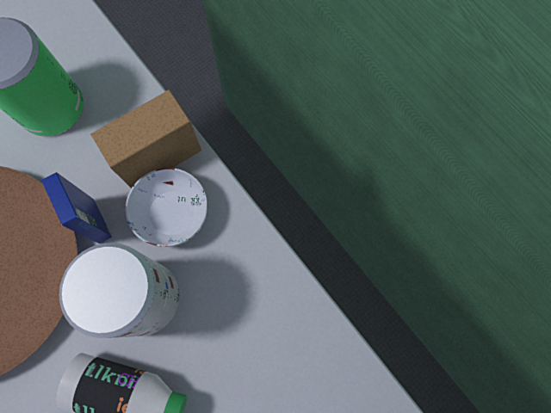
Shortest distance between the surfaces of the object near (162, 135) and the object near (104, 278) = 7.7 cm
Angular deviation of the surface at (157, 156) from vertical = 0 degrees
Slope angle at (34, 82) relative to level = 90 degrees
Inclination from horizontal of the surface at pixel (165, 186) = 43 degrees
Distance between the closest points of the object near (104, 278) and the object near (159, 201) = 1.3 cm
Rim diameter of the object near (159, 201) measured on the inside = 7.7 cm
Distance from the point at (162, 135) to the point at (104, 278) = 14.3 cm
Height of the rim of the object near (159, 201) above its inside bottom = 2.7 cm
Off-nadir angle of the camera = 15 degrees
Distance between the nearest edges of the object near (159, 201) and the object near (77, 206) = 2.6 cm
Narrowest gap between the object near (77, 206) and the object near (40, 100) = 8.5 cm
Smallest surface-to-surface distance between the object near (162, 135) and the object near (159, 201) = 0.4 cm
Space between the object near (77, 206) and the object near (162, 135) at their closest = 3.9 cm
